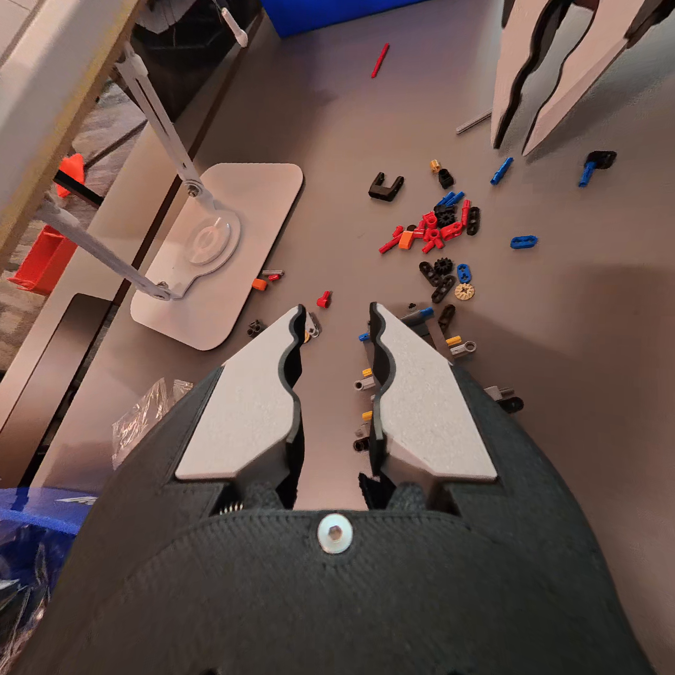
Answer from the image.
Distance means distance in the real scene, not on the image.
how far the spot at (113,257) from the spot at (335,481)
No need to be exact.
It comes to 24 cm.
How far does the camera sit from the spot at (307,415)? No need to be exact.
Estimated at 22 cm.
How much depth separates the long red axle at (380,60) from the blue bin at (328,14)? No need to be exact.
Something like 5 cm.
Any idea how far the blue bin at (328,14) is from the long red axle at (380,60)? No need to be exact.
Roughly 14 cm.
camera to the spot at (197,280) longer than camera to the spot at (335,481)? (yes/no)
Yes.
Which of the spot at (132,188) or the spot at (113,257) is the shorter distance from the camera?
Looks like the spot at (113,257).
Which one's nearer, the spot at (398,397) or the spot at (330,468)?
The spot at (398,397), I think.
